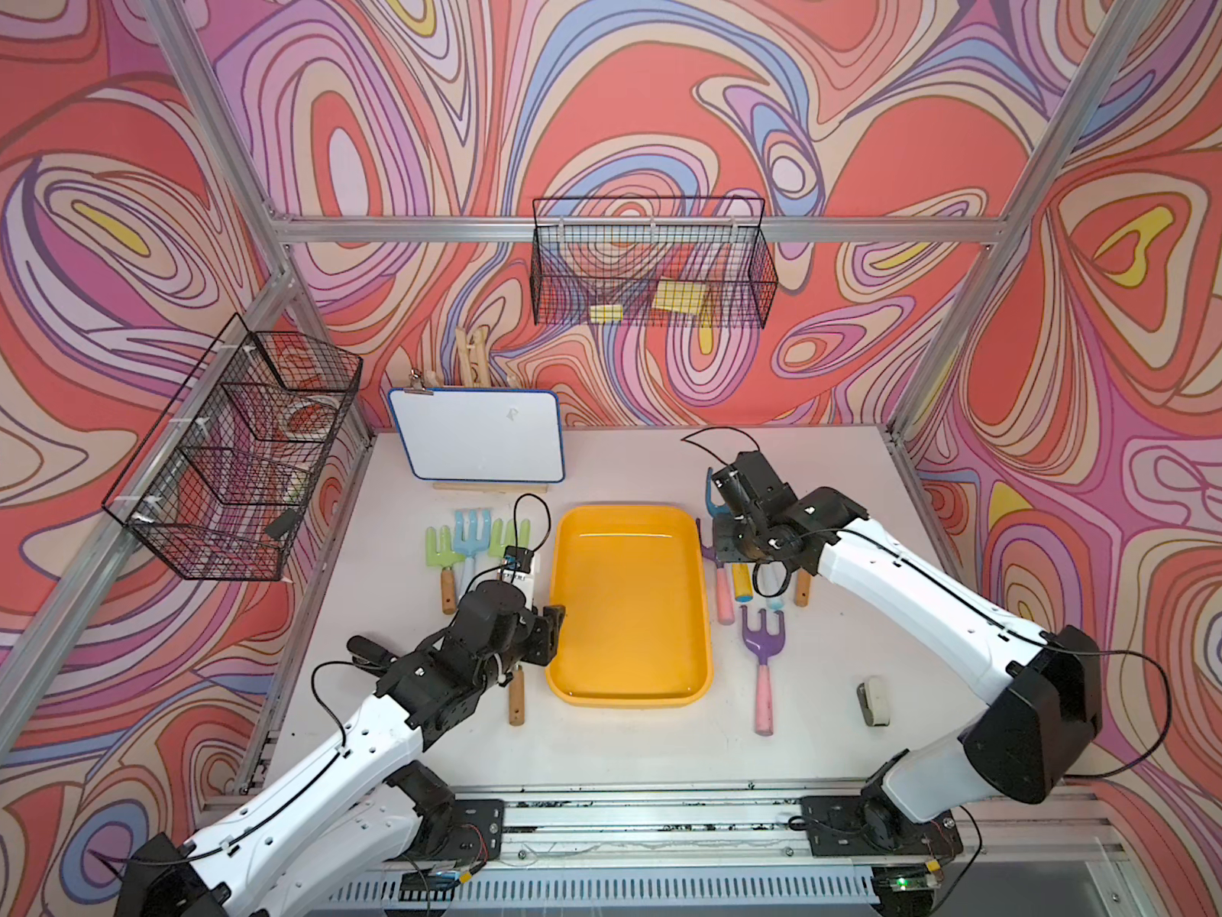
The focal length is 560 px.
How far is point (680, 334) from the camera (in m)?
1.097
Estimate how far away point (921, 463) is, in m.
1.199
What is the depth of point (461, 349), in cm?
92.0
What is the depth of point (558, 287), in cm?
102.0
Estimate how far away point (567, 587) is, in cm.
99.2
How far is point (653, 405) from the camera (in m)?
1.222
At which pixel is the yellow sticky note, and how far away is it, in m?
(674, 296), 0.910 m
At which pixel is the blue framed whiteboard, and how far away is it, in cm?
(509, 436), 99.4 cm
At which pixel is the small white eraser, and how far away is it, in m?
(874, 704), 0.827 m
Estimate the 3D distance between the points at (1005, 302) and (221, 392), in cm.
122.8
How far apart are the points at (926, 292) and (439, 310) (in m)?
0.894
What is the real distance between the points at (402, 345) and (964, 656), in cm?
103.4
